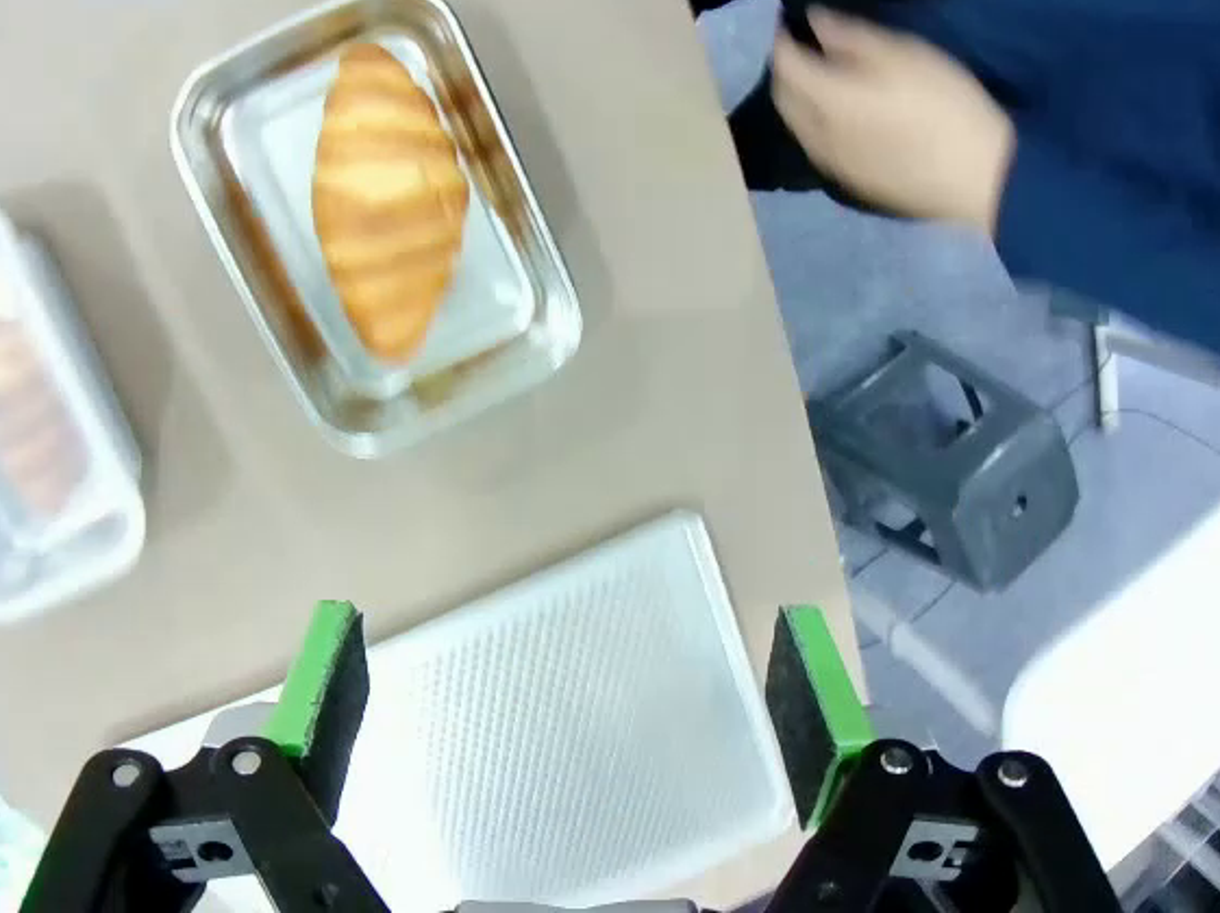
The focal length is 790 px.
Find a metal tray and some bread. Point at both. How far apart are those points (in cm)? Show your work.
Metal tray: pixel (244, 131), depth ≈ 33.3 cm
Bread: pixel (388, 179), depth ≈ 31.4 cm
Gap across the image ≈ 8.4 cm
Depth gap = 33.3 − 31.4 = 1.9 cm
Distance = √(gap across the image² + depth gap²) = √(8.4² + 1.9²) = 8.6 cm
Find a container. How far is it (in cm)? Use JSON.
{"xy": [3, 444], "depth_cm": 31.5}
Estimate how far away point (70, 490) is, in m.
0.351
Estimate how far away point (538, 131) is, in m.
0.369
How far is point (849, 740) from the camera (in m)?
0.099
